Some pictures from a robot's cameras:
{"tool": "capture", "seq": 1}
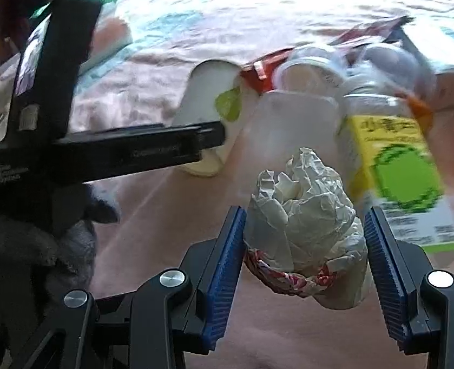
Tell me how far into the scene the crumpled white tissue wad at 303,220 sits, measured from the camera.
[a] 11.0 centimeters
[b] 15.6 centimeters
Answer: a
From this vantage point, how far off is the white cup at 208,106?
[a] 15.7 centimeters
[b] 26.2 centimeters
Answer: b
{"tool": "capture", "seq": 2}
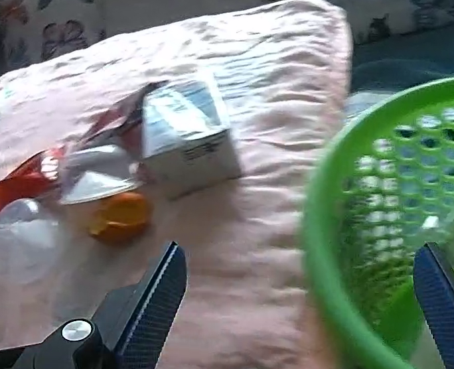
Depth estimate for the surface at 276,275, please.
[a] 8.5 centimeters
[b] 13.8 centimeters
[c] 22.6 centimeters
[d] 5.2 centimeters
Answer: c
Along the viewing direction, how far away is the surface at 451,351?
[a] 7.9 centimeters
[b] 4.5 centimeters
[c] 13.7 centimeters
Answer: a
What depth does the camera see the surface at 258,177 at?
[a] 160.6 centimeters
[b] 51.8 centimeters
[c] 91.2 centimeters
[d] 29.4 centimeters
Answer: d
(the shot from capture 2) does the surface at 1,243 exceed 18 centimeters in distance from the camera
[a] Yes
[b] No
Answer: a
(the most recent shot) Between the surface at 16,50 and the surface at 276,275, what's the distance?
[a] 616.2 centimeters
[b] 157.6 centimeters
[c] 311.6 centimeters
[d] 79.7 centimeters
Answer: b
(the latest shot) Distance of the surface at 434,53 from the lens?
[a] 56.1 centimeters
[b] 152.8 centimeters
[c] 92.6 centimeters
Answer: c
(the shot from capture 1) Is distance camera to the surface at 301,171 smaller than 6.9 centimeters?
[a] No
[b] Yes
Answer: a
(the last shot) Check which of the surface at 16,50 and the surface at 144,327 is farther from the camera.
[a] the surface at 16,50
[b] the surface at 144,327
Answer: a
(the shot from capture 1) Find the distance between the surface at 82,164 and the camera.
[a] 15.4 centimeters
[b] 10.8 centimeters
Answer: a
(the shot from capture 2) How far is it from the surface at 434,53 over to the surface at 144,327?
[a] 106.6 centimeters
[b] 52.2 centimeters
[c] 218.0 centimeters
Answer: a
